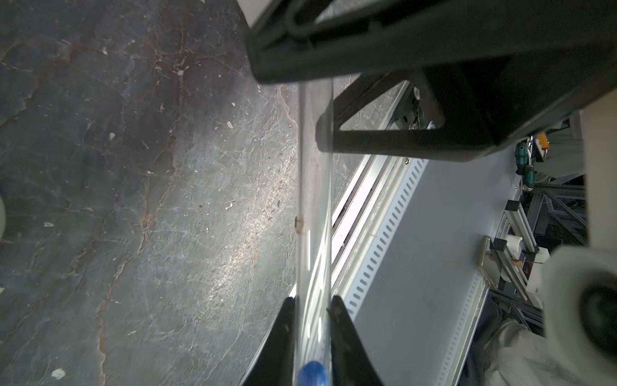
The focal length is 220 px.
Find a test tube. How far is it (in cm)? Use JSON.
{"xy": [313, 219], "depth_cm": 9.2}
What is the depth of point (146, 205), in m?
0.180
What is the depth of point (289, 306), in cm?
8.6
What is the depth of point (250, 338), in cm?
23.8
